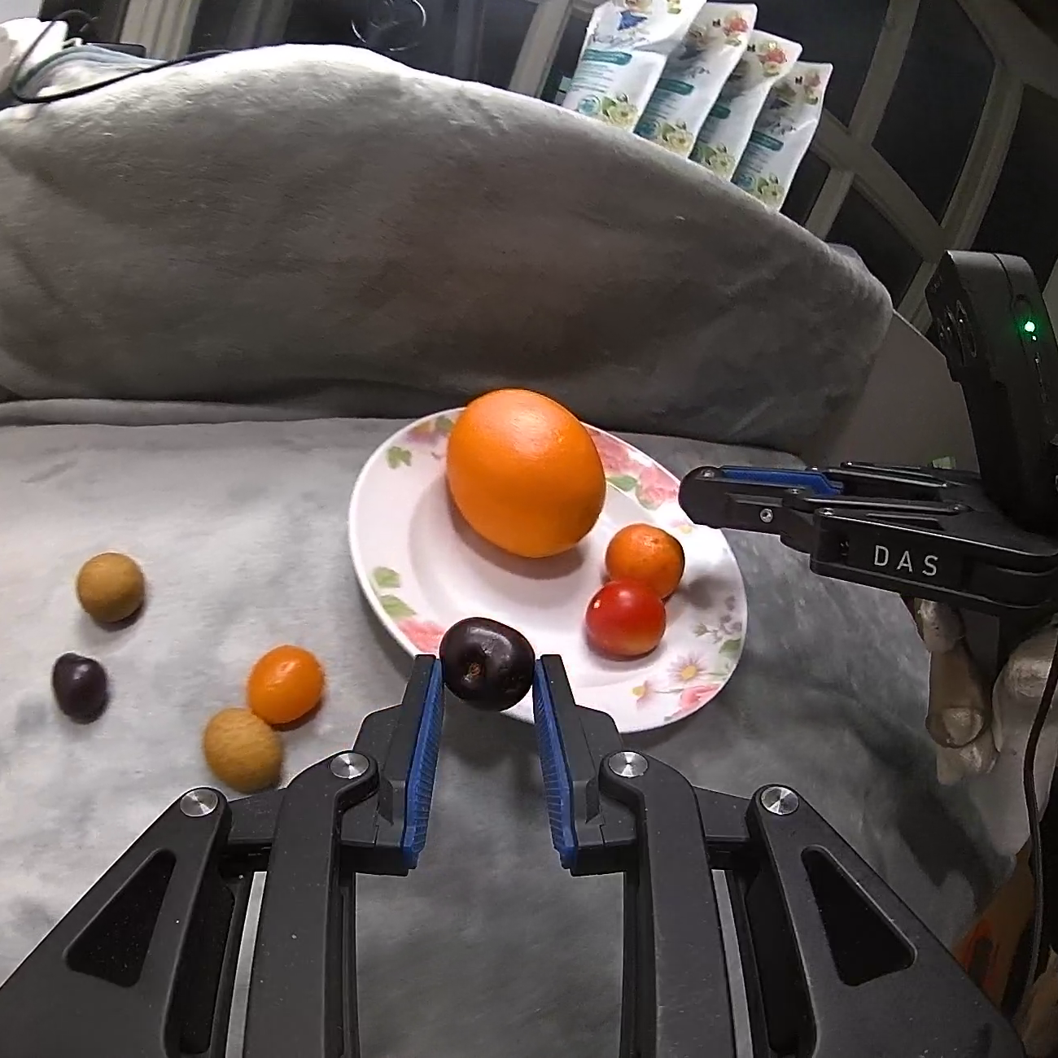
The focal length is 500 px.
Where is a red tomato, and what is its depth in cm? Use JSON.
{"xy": [625, 619], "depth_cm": 19.1}
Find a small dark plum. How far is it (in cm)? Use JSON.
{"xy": [80, 686], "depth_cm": 12.3}
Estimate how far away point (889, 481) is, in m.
0.16
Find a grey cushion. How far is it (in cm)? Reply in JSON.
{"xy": [336, 245], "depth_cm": 19.5}
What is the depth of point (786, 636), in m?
0.25
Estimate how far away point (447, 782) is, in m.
0.16
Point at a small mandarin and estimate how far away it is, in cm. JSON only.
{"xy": [645, 560], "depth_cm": 20.9}
